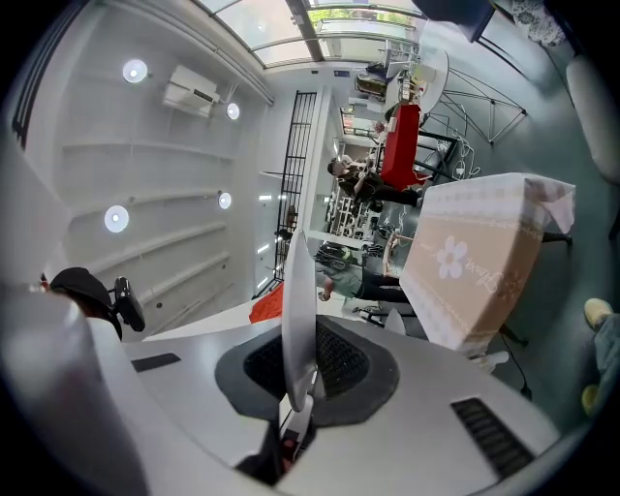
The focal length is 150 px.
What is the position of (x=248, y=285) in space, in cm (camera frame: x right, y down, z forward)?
(-350.6, 225.8, 767.8)

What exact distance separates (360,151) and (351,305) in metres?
8.691

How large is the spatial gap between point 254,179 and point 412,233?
237.65 inches

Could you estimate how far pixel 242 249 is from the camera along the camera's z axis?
6.955 meters

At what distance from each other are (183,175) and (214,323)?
4749 millimetres

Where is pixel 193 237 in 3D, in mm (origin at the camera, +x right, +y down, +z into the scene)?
(-4689, -270, 4939)

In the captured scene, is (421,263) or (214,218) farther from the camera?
(214,218)

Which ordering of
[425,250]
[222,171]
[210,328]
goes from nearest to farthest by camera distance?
[425,250]
[210,328]
[222,171]

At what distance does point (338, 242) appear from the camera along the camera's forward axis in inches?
203.68

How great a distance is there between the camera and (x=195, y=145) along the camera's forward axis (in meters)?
3.627

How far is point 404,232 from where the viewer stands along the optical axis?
2426 mm

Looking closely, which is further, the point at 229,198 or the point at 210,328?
the point at 229,198

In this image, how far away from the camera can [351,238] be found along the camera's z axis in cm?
506.9

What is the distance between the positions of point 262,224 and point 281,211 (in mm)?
2252

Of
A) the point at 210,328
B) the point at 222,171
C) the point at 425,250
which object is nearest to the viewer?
the point at 425,250

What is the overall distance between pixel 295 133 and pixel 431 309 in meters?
6.075

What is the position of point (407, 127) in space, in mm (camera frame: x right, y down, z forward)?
(944, -1159, 1077)

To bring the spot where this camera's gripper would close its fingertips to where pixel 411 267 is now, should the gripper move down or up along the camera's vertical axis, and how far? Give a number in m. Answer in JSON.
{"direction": "down", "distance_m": 0.084}

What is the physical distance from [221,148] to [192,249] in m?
4.137

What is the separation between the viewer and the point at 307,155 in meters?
4.524

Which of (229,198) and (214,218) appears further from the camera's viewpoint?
(214,218)

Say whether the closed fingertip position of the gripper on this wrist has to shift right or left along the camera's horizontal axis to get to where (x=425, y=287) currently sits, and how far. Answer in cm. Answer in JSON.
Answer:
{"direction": "right", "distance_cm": 54.5}

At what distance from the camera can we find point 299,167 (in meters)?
5.040

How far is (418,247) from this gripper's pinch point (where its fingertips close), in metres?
0.882

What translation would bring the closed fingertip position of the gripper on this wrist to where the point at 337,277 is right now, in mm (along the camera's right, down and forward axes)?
(308, 330, 1573)

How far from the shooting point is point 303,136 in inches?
180.06

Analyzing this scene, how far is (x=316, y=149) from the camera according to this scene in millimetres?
4432
